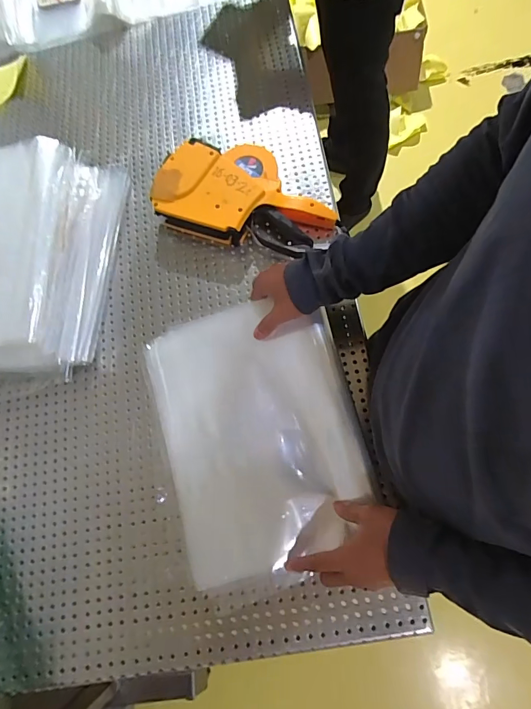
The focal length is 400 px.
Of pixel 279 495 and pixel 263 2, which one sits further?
pixel 263 2

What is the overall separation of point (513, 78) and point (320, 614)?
205.5 cm

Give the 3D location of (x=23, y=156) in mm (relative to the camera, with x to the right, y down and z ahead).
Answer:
(-339, -277, 577)

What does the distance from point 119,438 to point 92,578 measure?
16.6 centimetres

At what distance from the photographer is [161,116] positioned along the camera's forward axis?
0.697 m

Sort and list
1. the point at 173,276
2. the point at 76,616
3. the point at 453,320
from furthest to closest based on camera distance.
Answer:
the point at 173,276
the point at 76,616
the point at 453,320

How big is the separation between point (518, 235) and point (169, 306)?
1.511ft

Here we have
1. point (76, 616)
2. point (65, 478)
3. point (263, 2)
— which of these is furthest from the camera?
point (263, 2)

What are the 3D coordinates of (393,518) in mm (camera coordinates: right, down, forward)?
(127, 163, 396)

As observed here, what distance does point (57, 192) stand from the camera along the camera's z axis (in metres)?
0.564

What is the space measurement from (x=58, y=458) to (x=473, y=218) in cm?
56.2

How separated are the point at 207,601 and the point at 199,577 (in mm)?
30

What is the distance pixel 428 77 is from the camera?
64.15 inches

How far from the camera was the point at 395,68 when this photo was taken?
154.2 centimetres

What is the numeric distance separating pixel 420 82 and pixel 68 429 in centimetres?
183.3

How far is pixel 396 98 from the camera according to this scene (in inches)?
61.45

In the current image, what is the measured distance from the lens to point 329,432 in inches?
19.97

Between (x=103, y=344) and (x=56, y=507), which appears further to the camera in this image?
(x=103, y=344)

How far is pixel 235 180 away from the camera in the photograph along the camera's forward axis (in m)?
0.579

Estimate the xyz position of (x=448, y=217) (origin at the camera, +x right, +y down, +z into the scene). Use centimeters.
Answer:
(17.6, -13.1, 38.0)

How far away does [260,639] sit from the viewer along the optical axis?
0.451m

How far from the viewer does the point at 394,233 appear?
1.348 ft
